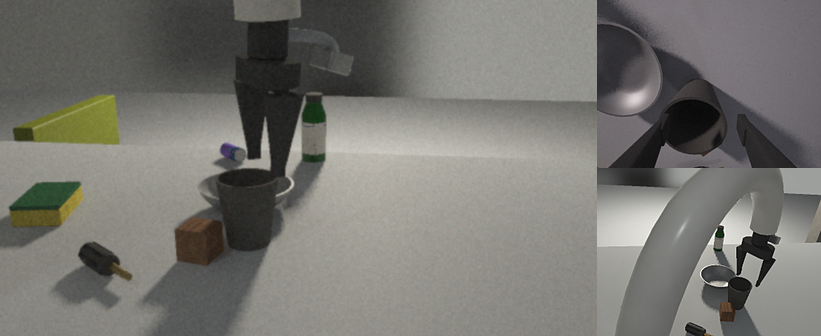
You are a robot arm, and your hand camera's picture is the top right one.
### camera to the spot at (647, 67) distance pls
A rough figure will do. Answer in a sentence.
In this image, the depth of the spot at (647, 67) is roughly 20cm.

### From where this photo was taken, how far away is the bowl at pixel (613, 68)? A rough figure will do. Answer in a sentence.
Relative to the camera, the bowl at pixel (613, 68) sits at a depth of 20cm.

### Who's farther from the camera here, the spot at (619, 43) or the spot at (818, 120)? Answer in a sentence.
Of the spot at (619, 43) and the spot at (818, 120), the more remote from the camera is the spot at (818, 120).

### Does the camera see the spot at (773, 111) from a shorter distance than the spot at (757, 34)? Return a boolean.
false

